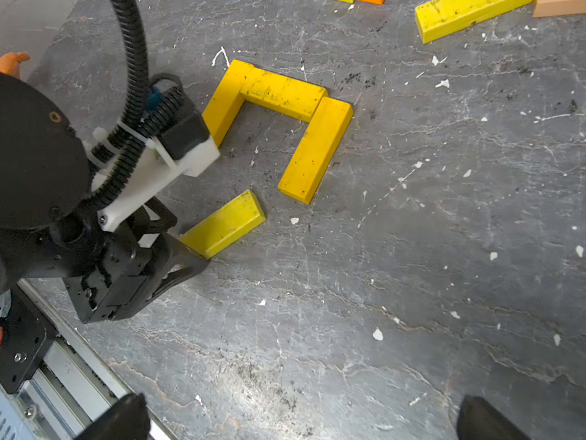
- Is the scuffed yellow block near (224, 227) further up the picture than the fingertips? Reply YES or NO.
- YES.
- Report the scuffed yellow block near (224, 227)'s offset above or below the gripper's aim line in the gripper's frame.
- It's 51 mm down in the gripper's frame.
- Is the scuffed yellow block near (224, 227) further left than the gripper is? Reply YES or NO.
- YES
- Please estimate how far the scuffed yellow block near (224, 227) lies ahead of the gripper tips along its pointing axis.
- The scuffed yellow block near (224, 227): 206 mm.
